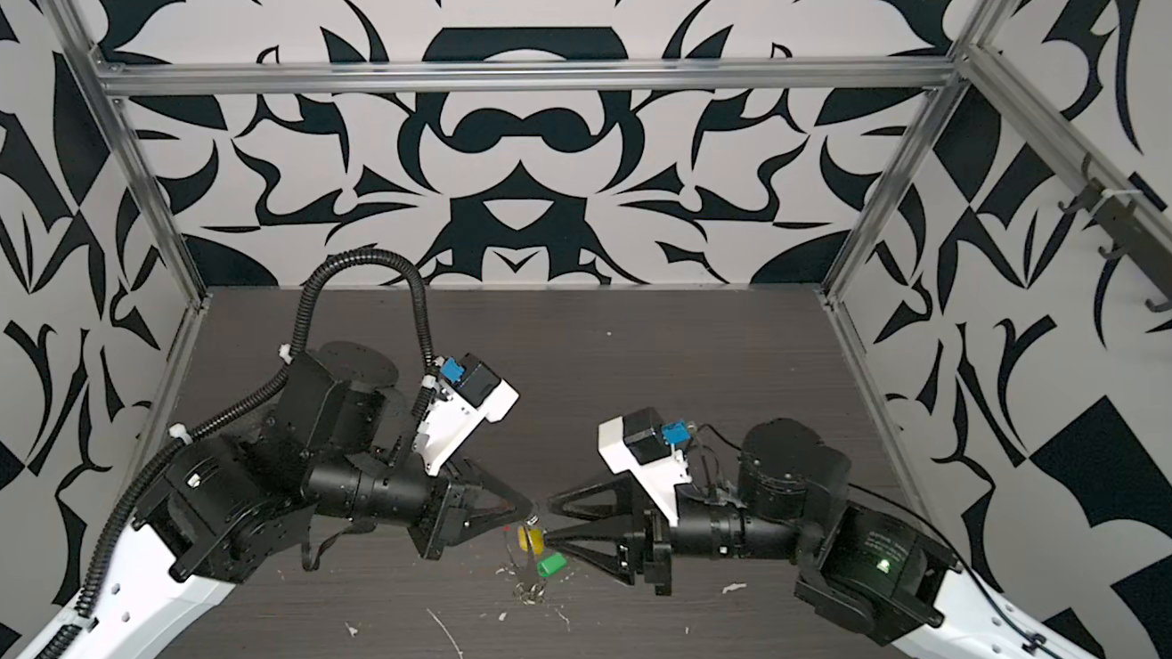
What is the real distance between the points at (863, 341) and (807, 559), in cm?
86.8
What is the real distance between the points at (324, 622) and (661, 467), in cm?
56.3
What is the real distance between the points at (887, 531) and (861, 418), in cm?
65.3
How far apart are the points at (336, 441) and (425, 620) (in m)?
0.501
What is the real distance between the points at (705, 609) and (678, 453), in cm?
45.6
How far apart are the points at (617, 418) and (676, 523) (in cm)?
9.6
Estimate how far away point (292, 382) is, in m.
0.437
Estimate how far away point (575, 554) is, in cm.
55.8
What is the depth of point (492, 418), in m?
0.520
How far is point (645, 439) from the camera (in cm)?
48.5
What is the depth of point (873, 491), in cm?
54.7
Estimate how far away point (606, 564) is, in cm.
55.1
